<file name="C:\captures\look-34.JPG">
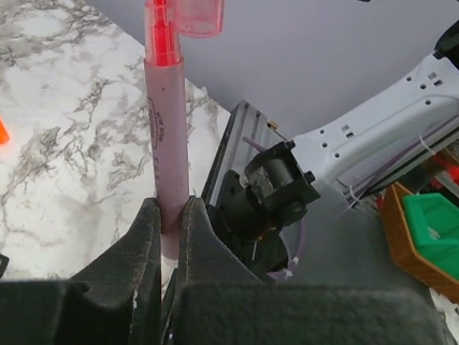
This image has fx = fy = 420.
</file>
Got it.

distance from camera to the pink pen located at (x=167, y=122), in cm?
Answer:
The depth is 12.2 cm.
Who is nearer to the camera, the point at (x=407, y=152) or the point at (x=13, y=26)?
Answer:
The point at (x=13, y=26) sits closer.
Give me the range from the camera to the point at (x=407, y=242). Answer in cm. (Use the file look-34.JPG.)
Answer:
The camera is 78.9 cm from the point at (x=407, y=242).
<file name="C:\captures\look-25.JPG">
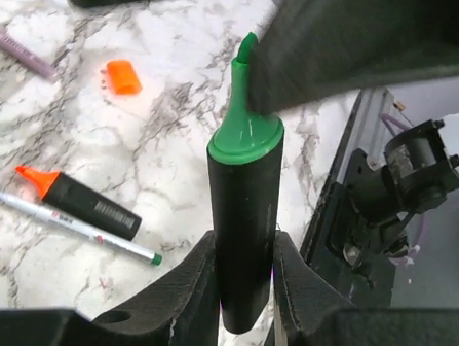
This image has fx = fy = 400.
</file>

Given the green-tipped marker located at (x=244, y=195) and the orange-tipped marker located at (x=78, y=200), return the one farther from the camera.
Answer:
That's the orange-tipped marker.
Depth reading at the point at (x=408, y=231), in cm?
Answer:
That's 57.4 cm.
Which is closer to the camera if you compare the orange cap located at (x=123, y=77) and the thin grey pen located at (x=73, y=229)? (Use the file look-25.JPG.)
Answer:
Going with the thin grey pen.
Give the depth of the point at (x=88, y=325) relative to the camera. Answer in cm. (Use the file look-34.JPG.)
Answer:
Approximately 4.5 cm.
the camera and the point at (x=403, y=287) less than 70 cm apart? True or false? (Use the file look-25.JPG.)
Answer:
true
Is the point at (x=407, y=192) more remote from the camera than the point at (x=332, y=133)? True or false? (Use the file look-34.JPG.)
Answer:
true
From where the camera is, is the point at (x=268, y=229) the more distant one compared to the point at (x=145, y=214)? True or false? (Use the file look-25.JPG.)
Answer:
false
